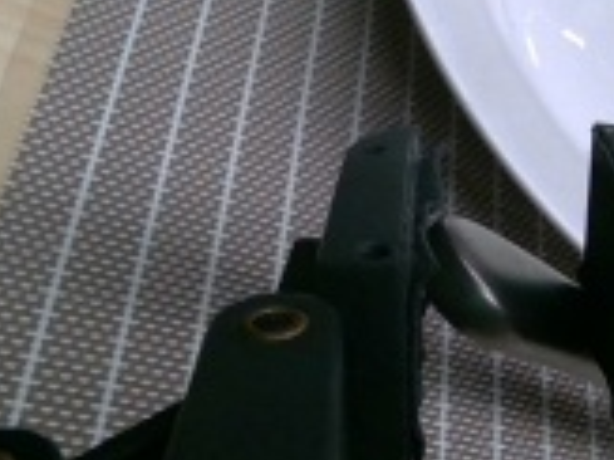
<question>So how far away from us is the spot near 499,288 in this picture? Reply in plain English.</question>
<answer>It's roughly 9.2 cm from the lens.</answer>
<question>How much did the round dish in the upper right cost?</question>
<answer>Can't tell from the photo.</answer>
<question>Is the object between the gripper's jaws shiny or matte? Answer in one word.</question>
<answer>Shiny</answer>
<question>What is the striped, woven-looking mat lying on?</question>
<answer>The mat is lying on a light tan surface.</answer>
